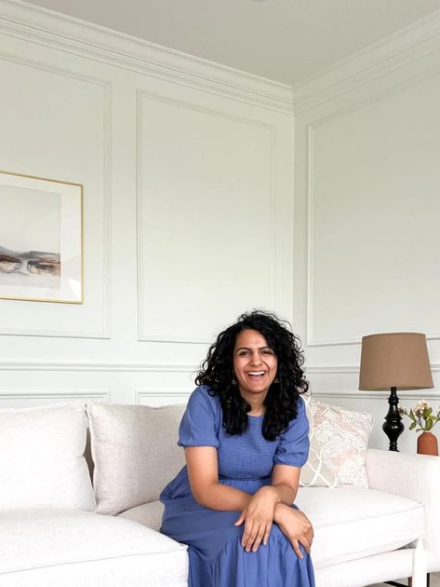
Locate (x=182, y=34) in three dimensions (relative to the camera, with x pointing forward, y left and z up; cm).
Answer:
(413, 21, 144)

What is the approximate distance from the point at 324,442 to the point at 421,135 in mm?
1881

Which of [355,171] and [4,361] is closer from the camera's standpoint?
[4,361]

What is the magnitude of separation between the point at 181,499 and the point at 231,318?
2.24 m

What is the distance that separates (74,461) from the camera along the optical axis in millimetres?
2609

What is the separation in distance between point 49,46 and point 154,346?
1714 mm

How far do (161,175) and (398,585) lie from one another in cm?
261

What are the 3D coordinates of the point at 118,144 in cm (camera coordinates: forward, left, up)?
(415, 57, 83)

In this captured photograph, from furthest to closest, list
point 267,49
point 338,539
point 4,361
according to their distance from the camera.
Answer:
point 267,49 → point 4,361 → point 338,539

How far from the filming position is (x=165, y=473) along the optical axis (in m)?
2.72

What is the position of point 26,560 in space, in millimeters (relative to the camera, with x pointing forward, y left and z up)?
(1875, 515, -709)

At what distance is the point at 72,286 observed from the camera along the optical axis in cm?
389

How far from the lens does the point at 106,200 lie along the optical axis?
13.3 ft

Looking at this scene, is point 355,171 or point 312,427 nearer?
point 312,427

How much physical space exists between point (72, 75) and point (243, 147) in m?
1.18

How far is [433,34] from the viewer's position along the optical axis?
153 inches

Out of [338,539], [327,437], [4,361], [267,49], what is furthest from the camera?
[267,49]

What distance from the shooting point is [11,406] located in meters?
3.64

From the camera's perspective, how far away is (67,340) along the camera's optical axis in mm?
3852

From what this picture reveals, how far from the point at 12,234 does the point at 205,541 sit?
2231 mm

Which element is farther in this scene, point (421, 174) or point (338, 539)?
point (421, 174)

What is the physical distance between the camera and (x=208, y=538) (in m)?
2.05

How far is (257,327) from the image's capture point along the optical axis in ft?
7.59
